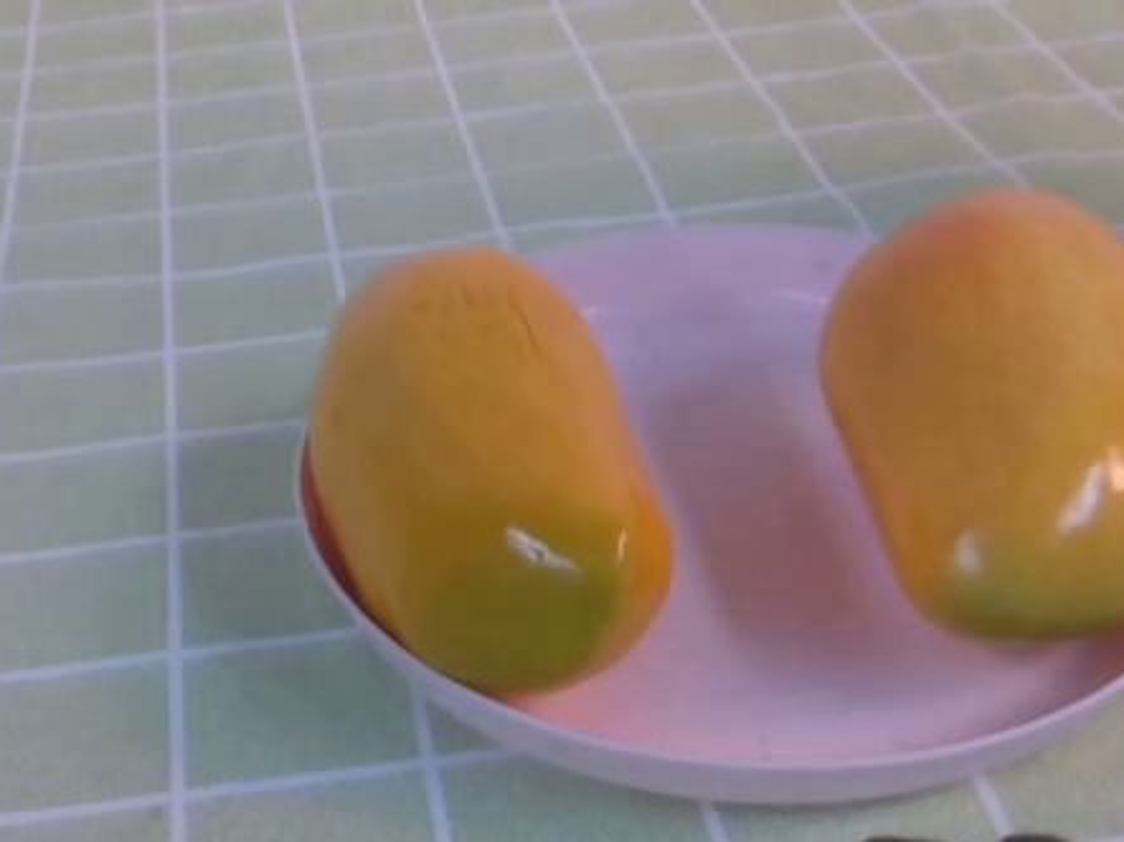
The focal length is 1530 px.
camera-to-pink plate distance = 29.9 cm
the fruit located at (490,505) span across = 6.1 cm
